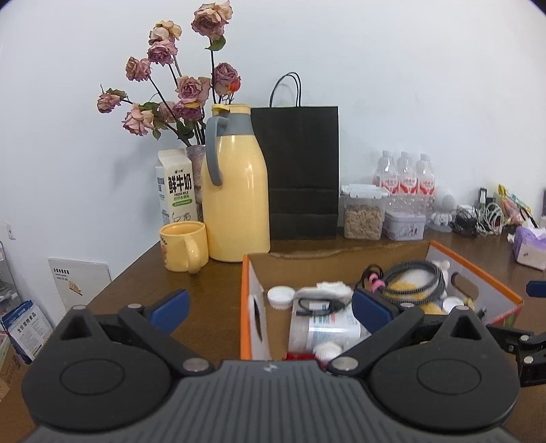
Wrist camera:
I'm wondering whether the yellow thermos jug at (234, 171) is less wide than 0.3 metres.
Yep

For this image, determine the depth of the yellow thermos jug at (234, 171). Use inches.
Approx. 18.1 inches

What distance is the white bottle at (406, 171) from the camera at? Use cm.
Approx. 65.0 centimetres

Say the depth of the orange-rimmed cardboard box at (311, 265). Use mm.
Approx. 381 millimetres

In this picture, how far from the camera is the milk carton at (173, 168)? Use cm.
Approx. 53.9 centimetres

